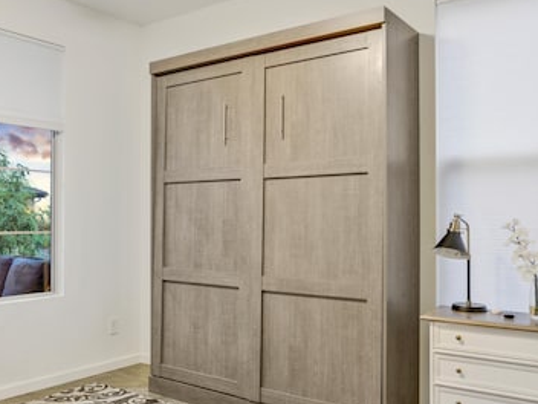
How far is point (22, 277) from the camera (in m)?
4.039
